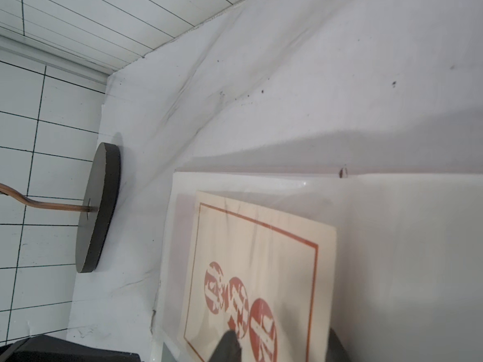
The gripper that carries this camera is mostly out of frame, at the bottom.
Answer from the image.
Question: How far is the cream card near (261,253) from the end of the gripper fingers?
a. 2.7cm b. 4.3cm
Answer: b

